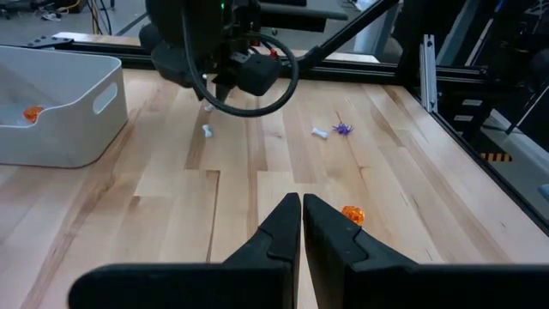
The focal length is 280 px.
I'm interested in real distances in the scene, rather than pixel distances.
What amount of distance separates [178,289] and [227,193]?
27.4cm

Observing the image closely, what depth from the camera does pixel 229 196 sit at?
0.303 m

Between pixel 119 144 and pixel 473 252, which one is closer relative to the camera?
pixel 473 252

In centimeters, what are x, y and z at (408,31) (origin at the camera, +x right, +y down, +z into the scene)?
(25.7, -24.5, 53.7)

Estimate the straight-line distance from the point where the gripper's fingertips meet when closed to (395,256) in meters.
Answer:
0.051

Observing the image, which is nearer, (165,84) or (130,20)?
(165,84)

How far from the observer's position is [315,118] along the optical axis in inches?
17.80

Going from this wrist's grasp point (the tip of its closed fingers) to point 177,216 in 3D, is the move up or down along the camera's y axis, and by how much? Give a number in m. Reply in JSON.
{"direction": "down", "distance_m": 0.040}

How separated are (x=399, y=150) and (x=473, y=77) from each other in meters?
0.386

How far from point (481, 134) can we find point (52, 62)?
2570 millimetres

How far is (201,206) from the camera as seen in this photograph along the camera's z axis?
0.288 meters

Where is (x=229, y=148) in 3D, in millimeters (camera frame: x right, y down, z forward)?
(-63, -12, 367)

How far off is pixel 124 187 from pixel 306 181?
0.664 feet

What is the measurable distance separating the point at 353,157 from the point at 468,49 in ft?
7.731

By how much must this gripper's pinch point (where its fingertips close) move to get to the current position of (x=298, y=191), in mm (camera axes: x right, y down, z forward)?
(14, 21, 210)

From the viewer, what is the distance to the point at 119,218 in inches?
10.51

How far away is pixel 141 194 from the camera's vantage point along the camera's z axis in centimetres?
29.2

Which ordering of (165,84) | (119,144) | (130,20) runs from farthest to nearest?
(130,20) > (165,84) > (119,144)

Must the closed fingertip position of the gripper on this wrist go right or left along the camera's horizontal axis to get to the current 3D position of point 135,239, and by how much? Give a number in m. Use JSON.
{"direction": "left", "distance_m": 0.139}

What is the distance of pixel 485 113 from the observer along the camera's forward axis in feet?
2.092

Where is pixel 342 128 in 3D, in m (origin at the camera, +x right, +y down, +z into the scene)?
(0.101, -0.044, 0.430)

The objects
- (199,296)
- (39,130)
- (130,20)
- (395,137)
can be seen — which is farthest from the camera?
(130,20)

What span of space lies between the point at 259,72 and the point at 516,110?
272.7 centimetres

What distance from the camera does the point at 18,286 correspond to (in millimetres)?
211

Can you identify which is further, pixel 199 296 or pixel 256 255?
pixel 256 255

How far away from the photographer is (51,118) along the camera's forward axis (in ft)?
0.864

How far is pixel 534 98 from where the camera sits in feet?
6.771
